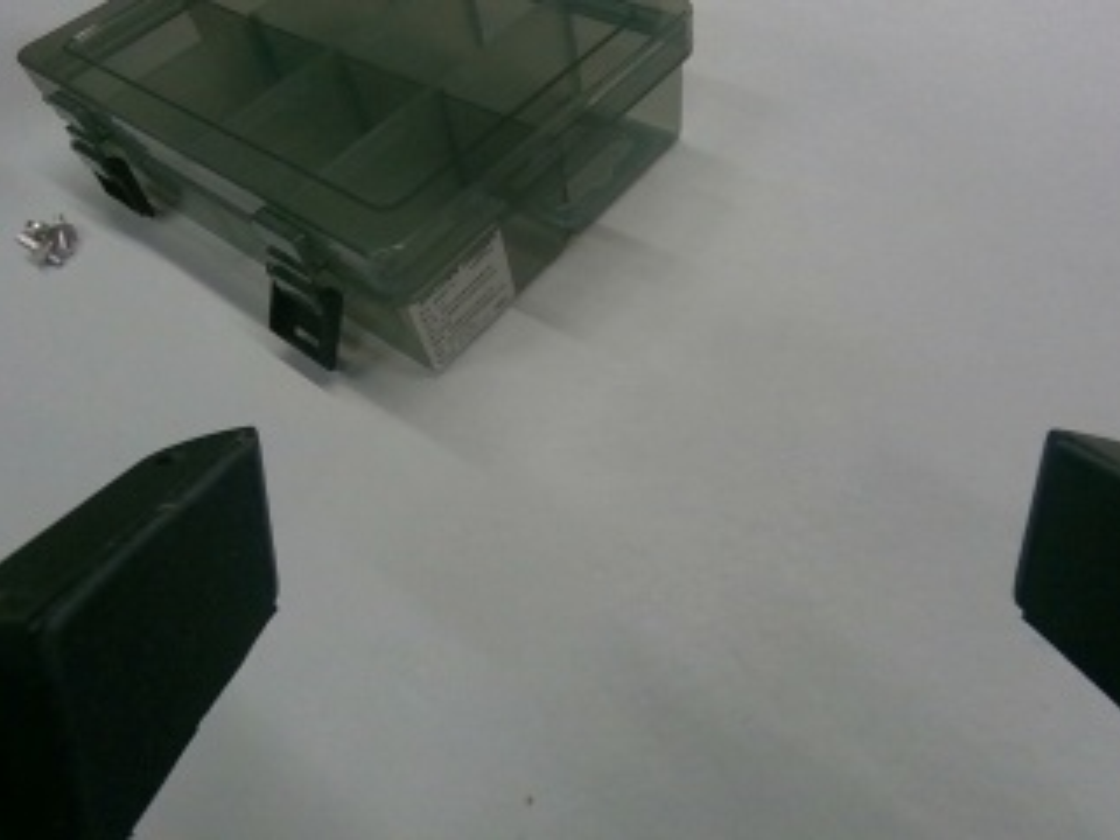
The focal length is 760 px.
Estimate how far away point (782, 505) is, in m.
0.186
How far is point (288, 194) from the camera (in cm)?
20.0
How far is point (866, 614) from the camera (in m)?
0.169
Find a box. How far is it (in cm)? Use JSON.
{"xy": [393, 141], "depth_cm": 21.3}
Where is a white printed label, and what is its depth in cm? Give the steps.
Location: (453, 313)
Edge pixels: (423, 341), (507, 261)
Size in the image = √((507 - 423)² + (341 - 261)²) = 116 px
Actual size ≈ 3.4 cm
Distance = focal length × actual size / size in the image = 760 × 3.4 / 116 = 22.3 cm
